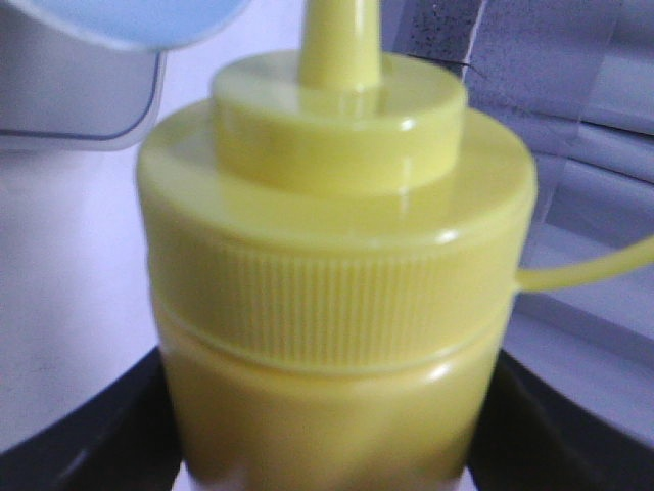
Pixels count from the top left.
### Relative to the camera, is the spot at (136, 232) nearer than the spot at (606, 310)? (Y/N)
Y

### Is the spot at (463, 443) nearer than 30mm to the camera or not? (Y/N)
N

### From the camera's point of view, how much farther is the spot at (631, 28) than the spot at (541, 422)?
707mm

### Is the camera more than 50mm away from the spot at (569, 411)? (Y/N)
Y

